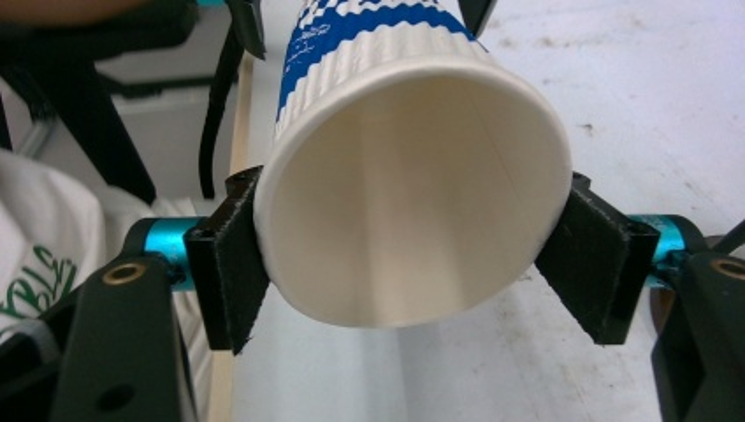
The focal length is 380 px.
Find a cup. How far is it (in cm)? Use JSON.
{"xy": [405, 201], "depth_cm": 11.7}
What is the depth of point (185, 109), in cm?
138.6
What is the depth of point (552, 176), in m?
0.082
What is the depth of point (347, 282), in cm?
10.0
